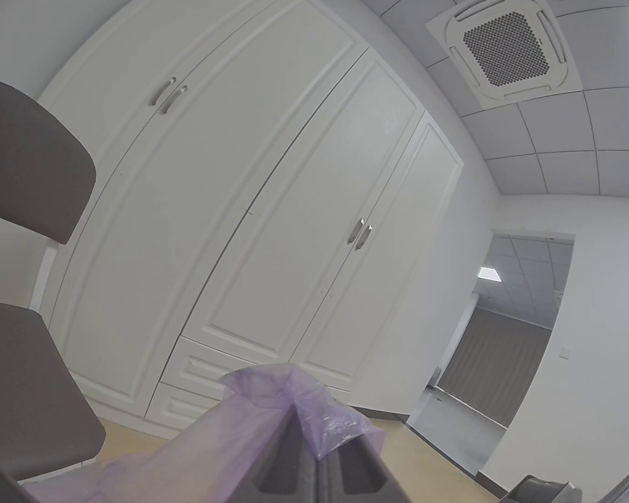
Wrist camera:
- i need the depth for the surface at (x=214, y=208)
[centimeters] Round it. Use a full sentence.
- Seen from the camera, the surface at (x=214, y=208) lies at a depth of 68 centimeters.
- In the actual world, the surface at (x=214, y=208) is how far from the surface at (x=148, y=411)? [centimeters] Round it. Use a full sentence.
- The straight-line distance between the surface at (x=214, y=208) and the surface at (x=148, y=411) is 73 centimeters.
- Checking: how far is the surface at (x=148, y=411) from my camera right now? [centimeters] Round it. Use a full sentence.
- From the viewpoint of this photo, the surface at (x=148, y=411) is 62 centimeters away.
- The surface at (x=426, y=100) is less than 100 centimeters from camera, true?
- no
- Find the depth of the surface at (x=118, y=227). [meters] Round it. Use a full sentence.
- Along the camera's viewing axis, the surface at (x=118, y=227) is 0.56 meters out.
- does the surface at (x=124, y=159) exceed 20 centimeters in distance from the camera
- yes
